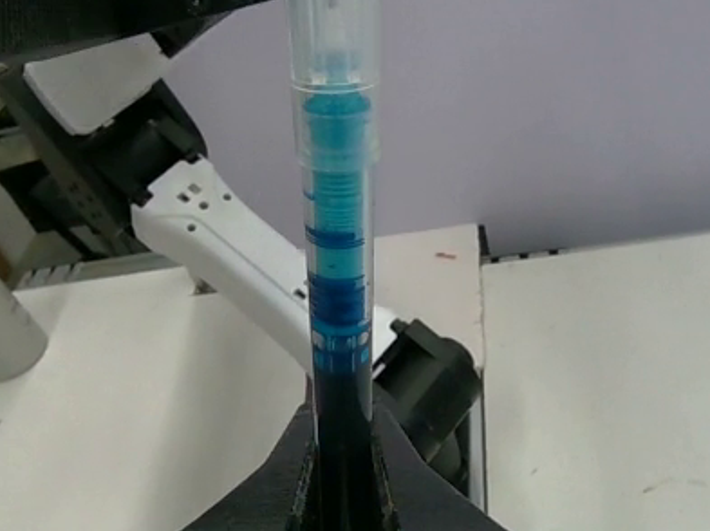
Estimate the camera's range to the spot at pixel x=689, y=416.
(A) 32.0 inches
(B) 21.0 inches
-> (B)
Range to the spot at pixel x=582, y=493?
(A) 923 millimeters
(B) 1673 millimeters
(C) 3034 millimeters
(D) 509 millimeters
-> (D)
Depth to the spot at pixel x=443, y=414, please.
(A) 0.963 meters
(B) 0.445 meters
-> (B)
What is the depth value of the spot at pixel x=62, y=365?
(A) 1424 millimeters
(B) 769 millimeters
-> (B)
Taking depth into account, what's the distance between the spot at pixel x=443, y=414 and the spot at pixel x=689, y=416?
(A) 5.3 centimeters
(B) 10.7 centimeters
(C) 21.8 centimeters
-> (C)
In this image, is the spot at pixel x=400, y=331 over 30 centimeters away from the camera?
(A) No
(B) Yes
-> (B)
